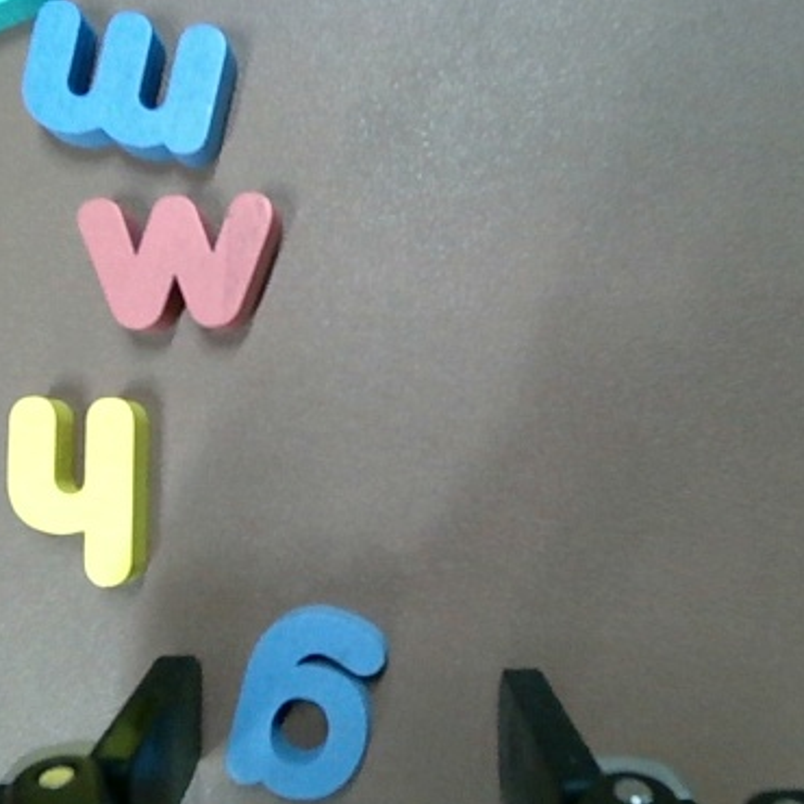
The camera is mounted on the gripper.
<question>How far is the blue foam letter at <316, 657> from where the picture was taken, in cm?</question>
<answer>15 centimeters</answer>
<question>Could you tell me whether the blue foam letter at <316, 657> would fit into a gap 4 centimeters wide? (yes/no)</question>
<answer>Yes</answer>
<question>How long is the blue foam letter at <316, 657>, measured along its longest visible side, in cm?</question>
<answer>3 centimeters</answer>
